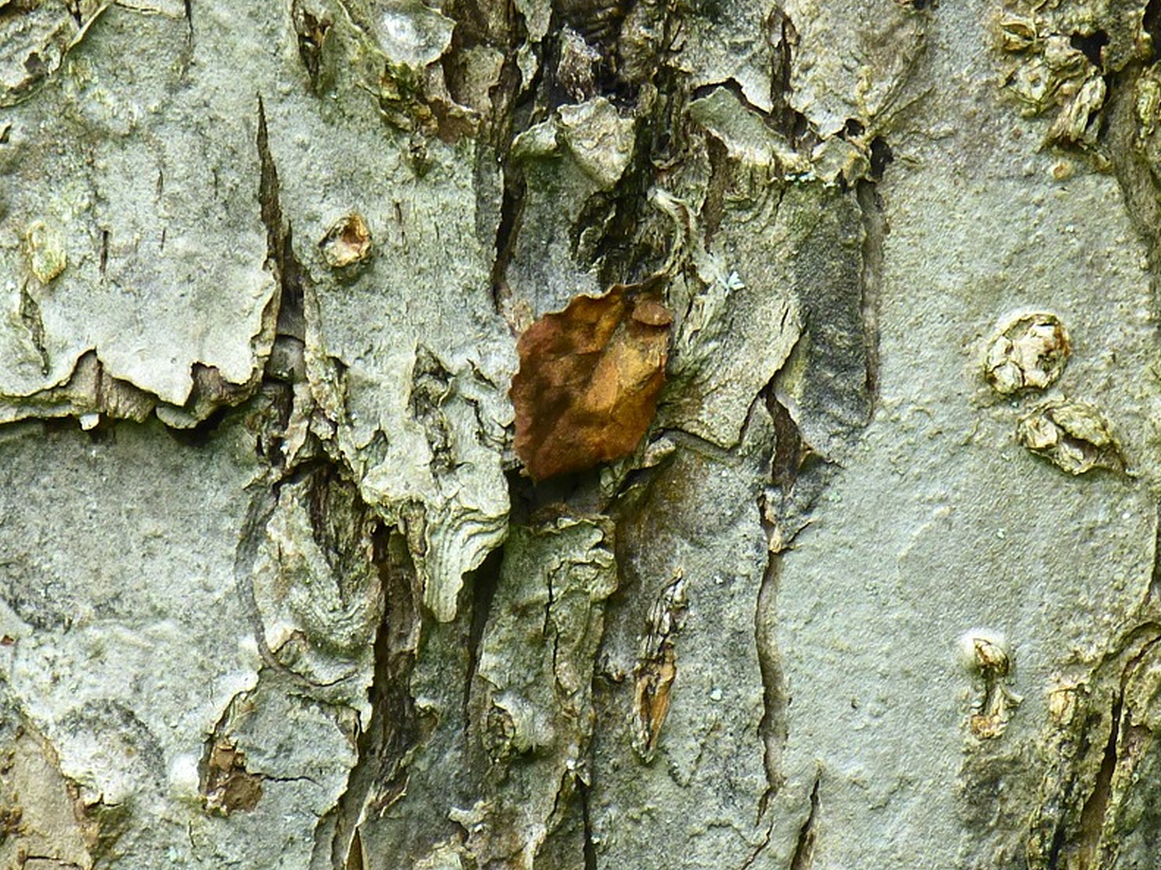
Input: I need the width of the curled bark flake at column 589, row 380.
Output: I'd say 1.8 centimetres.
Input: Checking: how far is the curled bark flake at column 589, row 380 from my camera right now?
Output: Close to 25.6 centimetres.
